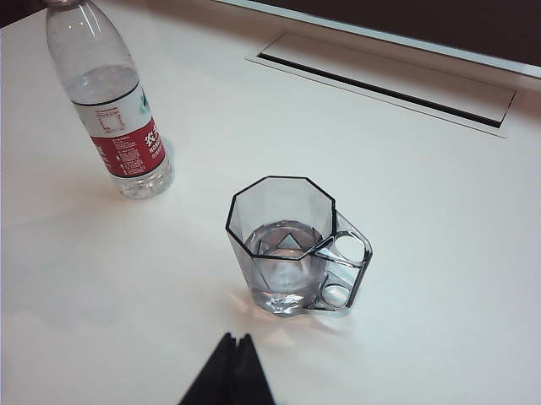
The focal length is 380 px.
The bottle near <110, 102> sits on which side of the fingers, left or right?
It's left for the bottle near <110, 102>.
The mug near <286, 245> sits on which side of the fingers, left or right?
It's right for the mug near <286, 245>.
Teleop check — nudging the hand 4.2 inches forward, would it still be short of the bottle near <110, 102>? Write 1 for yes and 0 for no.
1
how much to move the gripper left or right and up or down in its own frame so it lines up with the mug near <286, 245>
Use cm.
Go 1.5 centimetres right and 13.2 centimetres down.
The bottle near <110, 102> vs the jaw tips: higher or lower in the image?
In the image, the bottle near <110, 102> appears higher than the jaw tips.
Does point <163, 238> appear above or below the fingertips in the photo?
In the photo, point <163, 238> is above the fingertips.
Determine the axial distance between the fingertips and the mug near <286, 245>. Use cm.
The mug near <286, 245>: 21.0 centimetres.
